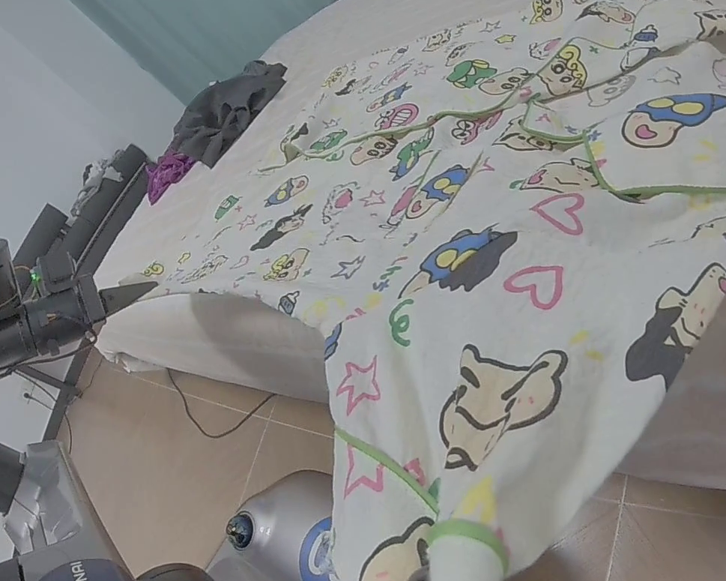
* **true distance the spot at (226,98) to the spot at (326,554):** 90.5 cm.
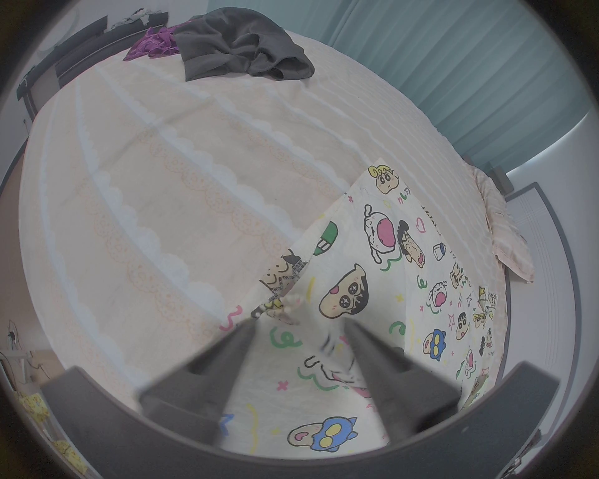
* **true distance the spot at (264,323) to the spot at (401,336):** 10.8 cm.
